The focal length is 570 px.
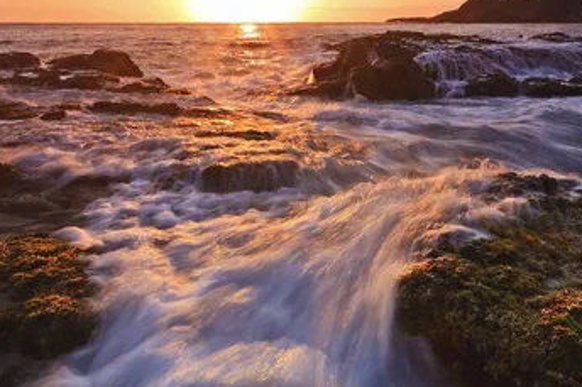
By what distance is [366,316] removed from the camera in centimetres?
407

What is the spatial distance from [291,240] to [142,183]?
3343 millimetres

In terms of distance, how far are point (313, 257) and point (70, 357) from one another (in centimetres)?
199

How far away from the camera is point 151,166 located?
8.61 metres

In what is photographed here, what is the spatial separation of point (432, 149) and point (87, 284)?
287 inches

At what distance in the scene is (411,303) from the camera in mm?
3840

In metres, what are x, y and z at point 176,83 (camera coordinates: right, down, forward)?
(-4.63, -4.52, 23.20)

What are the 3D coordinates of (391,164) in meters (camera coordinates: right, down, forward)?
(1.66, -0.48, 9.19)

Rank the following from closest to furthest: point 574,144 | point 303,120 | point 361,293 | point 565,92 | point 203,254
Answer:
point 361,293
point 203,254
point 574,144
point 303,120
point 565,92

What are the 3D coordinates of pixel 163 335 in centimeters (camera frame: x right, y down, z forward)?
(-89, 100, 417)

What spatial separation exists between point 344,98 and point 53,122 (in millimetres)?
8608

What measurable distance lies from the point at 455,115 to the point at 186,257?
10333 mm

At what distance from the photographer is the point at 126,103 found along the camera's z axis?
14420 millimetres

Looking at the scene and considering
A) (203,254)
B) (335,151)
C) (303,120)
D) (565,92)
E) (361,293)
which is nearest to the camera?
(361,293)

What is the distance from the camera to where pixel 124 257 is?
5.39 metres

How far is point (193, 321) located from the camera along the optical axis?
430 centimetres

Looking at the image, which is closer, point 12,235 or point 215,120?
point 12,235

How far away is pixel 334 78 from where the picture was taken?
793 inches

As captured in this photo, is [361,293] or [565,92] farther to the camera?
[565,92]

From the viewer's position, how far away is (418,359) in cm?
368

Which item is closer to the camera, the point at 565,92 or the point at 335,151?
the point at 335,151

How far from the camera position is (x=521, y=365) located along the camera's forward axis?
124 inches

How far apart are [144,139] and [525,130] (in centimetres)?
786
